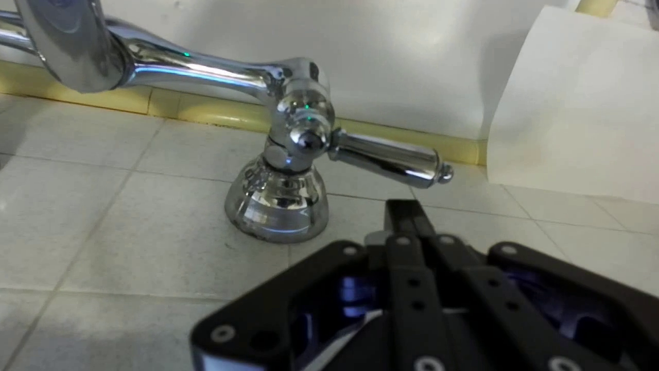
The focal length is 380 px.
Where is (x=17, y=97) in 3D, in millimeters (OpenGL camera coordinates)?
(-261, 74, -314)

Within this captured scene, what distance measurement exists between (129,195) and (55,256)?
0.060m

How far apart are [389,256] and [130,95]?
307mm

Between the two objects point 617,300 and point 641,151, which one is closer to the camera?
point 617,300

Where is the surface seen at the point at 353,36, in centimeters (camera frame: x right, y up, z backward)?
(2.2, 15.7, -39.6)

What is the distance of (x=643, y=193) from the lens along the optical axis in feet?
1.386

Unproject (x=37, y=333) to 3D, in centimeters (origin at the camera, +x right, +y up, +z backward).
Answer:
(-12.1, -6.0, -15.5)

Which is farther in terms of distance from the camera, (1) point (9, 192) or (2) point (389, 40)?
(2) point (389, 40)

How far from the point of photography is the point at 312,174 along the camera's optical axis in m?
0.247

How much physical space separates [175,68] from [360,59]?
0.252 meters

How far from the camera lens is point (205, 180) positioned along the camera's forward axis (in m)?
0.271

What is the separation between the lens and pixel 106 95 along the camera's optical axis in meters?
0.327

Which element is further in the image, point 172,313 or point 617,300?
point 172,313

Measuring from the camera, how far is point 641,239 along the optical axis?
35.0 centimetres

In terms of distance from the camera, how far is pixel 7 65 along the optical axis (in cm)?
32.3

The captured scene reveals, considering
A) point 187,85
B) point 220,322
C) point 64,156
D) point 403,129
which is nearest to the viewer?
point 220,322

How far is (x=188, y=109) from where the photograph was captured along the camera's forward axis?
1.123 ft

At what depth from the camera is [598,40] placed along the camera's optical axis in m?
0.348

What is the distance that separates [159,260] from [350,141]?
0.395ft

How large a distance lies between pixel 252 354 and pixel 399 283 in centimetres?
3.9

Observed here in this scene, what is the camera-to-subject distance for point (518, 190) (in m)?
0.383

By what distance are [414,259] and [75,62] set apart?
0.516ft

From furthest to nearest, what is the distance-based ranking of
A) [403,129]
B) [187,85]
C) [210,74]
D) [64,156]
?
[403,129]
[187,85]
[64,156]
[210,74]
